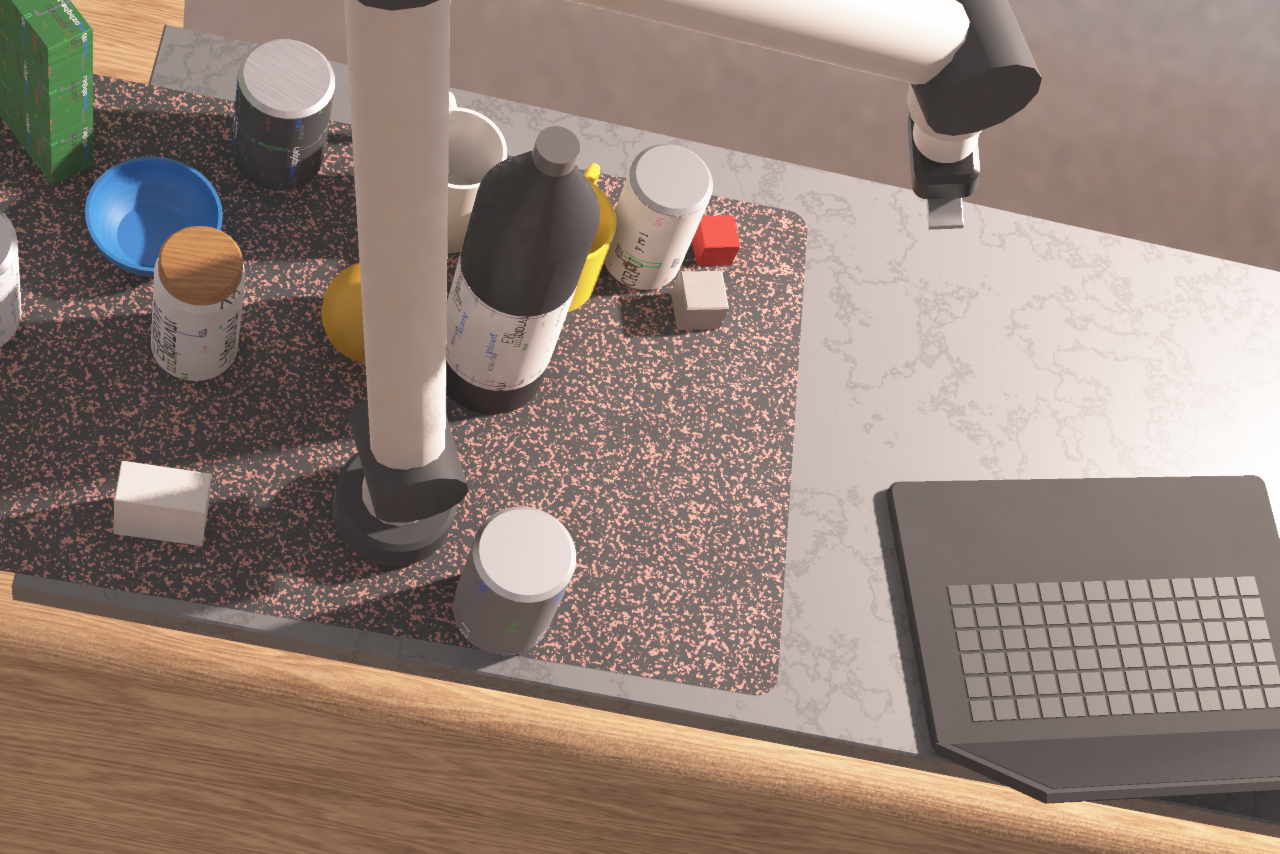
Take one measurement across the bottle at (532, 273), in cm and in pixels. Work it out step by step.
True size ≈ 8.5 cm
Edges: (461, 250), (575, 288)
Size in pixels = sqrt((575 - 461)^2 + (288 - 250)^2) = 120 px
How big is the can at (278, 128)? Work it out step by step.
True size ≈ 12.3 cm
Edges: (270, 189), (292, 40)
Size in pixels = sqrt((292 - 270)^2 + (189 - 40)^2) = 151 px
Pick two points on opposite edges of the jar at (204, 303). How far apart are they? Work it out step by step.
True size ≈ 6.3 cm
Edges: (153, 300), (241, 306)
Size in pixels = sqrt((241 - 153)^2 + (306 - 300)^2) = 88 px
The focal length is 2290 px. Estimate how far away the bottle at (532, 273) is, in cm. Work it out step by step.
Distance = focal length * true size / size in pixels = 2290 * 8.5 / 120 = 162.2 cm
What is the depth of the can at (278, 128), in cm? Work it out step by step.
Distance = focal length * true size / size in pixels = 2290 * 12.3 / 151 = 186.5 cm
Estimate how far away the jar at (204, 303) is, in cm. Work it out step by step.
Distance = focal length * true size / size in pixels = 2290 * 6.3 / 88 = 163.9 cm
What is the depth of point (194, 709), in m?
2.52
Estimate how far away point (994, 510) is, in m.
1.82
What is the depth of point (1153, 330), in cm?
195.0
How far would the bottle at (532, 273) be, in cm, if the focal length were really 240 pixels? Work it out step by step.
Distance = focal length * true size / size in pixels = 240 * 8.5 / 120 = 17.0 cm
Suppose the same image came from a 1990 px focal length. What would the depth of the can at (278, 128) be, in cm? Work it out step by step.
Distance = focal length * true size / size in pixels = 1990 * 12.3 / 151 = 162.1 cm
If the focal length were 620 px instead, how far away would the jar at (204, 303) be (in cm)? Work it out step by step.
Distance = focal length * true size / size in pixels = 620 * 6.3 / 88 = 44.4 cm
